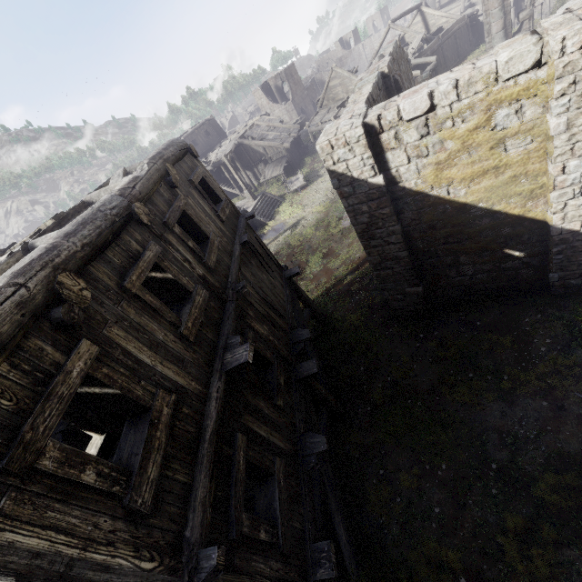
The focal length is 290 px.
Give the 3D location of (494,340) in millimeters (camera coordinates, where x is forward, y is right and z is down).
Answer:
(8812, 6155, 1501)

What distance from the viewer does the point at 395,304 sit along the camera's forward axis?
11117mm

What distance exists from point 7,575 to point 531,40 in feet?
31.7

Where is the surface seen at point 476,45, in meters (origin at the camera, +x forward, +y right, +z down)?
(34.62, 22.02, -29.27)

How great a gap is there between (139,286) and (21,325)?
1.63 m

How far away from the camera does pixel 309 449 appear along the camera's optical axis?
6.16 m

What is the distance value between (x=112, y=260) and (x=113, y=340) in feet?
4.28

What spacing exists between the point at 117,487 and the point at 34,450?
87 centimetres

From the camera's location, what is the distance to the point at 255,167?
3591 centimetres

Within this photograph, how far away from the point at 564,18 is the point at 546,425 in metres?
8.10

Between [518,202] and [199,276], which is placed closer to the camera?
[199,276]

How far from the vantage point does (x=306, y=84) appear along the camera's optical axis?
234 ft

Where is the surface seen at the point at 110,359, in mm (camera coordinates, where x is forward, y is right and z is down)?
(3521, -2184, 831)

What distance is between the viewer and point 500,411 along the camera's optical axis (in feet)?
24.5

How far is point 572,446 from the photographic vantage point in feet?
20.0

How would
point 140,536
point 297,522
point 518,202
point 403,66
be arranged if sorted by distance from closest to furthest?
point 140,536 → point 297,522 → point 518,202 → point 403,66

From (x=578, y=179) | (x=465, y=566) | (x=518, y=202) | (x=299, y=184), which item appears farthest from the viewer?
(x=299, y=184)

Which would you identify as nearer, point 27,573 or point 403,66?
point 27,573

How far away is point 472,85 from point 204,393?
7840mm

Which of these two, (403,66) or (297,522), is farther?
(403,66)

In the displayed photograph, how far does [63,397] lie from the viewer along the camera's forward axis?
2.82 m

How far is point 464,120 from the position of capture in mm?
6391

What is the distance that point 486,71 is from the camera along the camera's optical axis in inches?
225
